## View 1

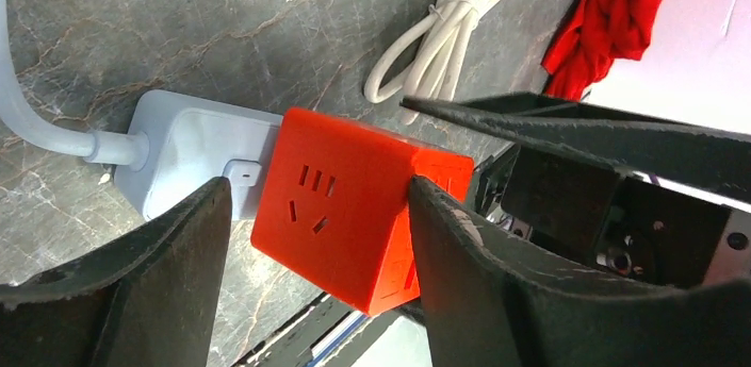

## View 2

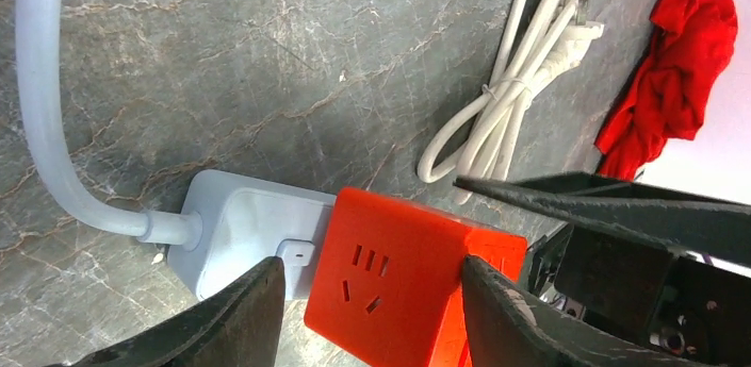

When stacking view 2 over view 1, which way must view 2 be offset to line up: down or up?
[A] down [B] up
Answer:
B
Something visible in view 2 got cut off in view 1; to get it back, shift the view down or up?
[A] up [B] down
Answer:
A
